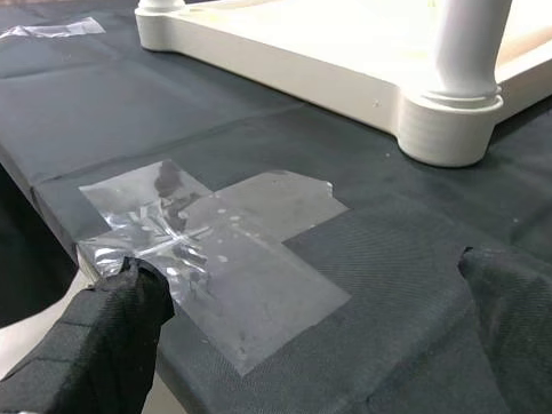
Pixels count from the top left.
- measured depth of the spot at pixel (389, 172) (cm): 27
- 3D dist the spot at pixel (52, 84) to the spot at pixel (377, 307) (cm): 34
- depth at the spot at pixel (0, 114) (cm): 34
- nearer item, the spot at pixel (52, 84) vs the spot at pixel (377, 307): spot at pixel (377, 307)
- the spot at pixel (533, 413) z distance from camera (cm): 7
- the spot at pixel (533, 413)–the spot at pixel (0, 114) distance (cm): 38
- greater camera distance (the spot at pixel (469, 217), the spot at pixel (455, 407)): spot at pixel (469, 217)
